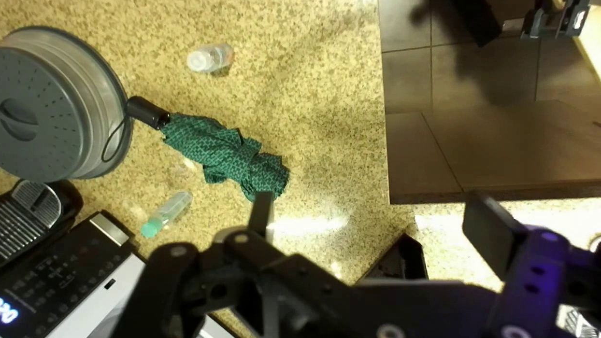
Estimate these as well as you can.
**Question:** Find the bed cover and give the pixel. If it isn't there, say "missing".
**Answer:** missing

**Question:** What distance separates the grey domed cover from the camera (inches)? Roughly is fine. Spell it out. If it isn't there, say "missing".
**Answer:** Twenty-one inches.

**Question:** What's the depth to the surface at (133,268) (inches)? Roughly is fine. Spell it out.
**Answer:** Twenty-six inches.

